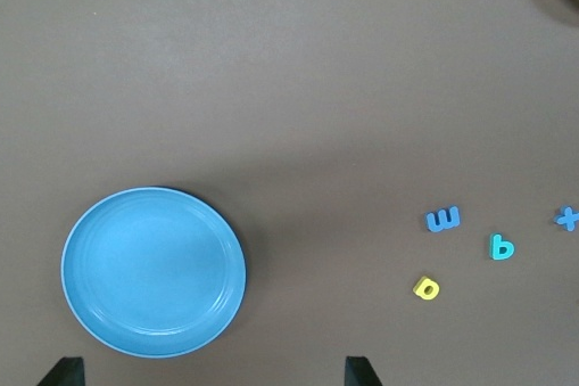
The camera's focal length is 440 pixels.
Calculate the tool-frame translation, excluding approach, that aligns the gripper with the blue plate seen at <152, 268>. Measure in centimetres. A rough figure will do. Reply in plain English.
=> To line the gripper up with the blue plate seen at <152, 268> in its own frame, it should move 9 centimetres left and 4 centimetres down.
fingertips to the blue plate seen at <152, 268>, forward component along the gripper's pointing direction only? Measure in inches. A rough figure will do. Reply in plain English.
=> The gripper's remaining advance to be level with the blue plate seen at <152, 268> is 13 inches.
